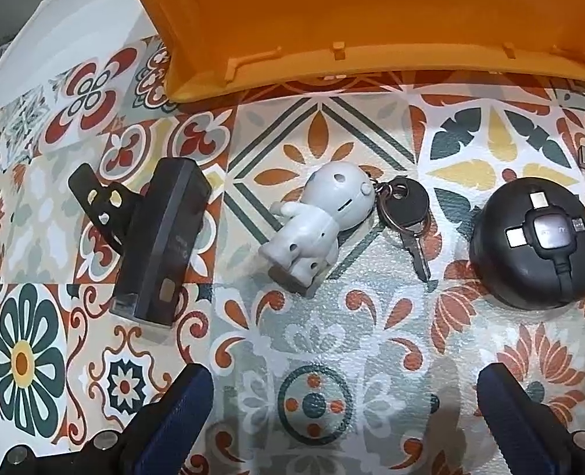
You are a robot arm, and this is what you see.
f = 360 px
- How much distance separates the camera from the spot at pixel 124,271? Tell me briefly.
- About 13.5 cm.
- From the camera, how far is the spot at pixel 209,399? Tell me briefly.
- I'd say 10.8 cm.
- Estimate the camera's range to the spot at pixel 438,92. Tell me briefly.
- Maybe 16.8 cm.
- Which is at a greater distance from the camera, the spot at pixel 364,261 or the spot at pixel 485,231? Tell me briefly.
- The spot at pixel 364,261 is farther.
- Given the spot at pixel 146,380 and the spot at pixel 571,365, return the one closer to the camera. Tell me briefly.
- The spot at pixel 571,365 is closest.
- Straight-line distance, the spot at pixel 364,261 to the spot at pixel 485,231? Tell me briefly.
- 5.1 cm
